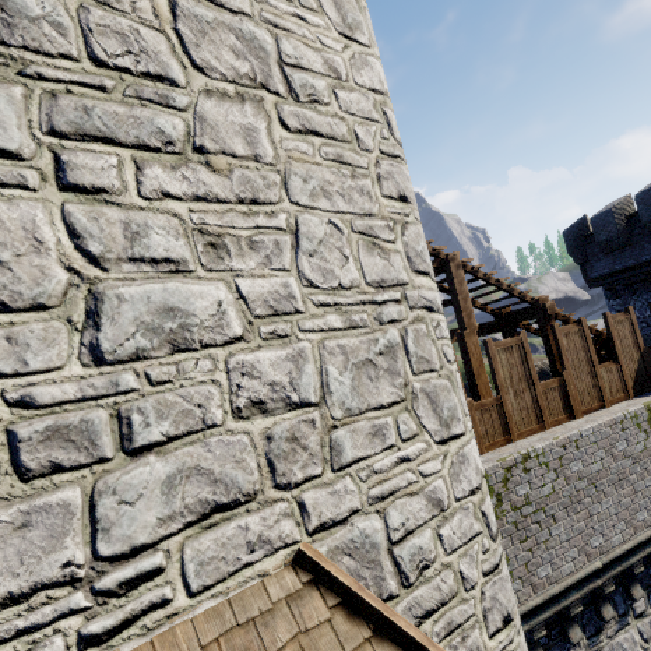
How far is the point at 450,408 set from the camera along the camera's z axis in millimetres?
5134

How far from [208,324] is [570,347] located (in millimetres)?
9586

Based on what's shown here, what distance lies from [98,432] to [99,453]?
5.2 inches

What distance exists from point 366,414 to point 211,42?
3.80 m

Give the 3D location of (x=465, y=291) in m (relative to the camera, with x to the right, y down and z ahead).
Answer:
(3.30, -0.80, 10.41)

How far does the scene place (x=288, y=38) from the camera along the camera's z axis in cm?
480

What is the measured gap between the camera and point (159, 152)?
11.8 ft

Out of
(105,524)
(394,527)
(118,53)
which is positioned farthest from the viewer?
(394,527)

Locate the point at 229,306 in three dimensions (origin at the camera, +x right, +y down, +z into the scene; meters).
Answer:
(-0.78, -0.16, 3.70)

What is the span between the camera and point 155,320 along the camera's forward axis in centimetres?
331

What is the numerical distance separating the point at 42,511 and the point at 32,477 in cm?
21

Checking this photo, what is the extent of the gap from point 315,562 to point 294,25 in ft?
17.5

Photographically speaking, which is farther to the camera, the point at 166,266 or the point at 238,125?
the point at 238,125

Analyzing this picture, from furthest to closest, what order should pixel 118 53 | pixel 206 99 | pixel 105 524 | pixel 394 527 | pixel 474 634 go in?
1. pixel 474 634
2. pixel 394 527
3. pixel 206 99
4. pixel 118 53
5. pixel 105 524

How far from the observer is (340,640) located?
329 centimetres

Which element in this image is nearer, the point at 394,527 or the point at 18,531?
the point at 18,531

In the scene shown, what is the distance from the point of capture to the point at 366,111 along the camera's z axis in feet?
17.6

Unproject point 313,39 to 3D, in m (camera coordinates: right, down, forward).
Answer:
(-0.13, -3.24, 5.05)

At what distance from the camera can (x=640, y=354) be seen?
11.3m

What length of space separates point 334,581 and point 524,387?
7.53 meters

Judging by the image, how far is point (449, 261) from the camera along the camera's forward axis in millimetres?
10384

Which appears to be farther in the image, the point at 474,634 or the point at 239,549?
the point at 474,634

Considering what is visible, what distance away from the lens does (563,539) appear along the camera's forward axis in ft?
27.9
